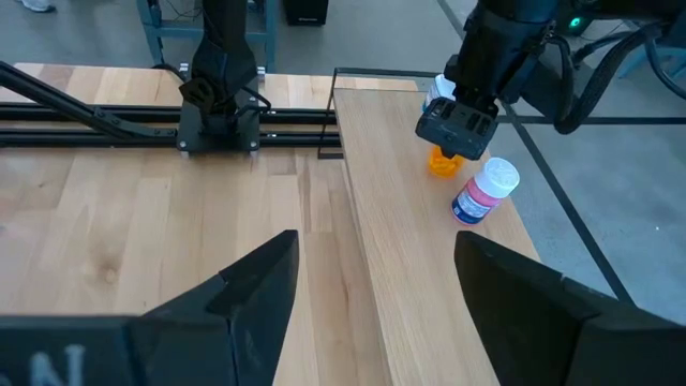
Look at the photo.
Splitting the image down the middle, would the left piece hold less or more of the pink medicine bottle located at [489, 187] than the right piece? Less
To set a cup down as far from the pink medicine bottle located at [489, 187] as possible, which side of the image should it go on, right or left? Left
